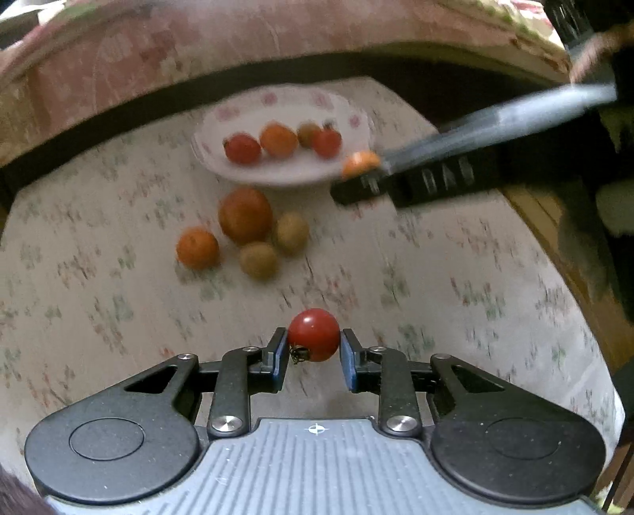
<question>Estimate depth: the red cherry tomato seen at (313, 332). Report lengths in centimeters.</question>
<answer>Roughly 14.4 cm from the viewpoint.</answer>
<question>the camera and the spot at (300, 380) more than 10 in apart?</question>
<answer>nope</answer>
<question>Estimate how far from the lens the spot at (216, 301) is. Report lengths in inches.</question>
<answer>I'd estimate 8.0 in.</answer>
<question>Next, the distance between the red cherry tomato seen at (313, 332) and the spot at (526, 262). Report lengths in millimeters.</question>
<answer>That's roughly 231 mm.</answer>
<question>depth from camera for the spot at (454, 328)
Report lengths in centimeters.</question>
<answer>Estimated at 20.3 cm.</answer>
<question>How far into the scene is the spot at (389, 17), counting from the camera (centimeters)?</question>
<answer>Around 31.9 cm.</answer>
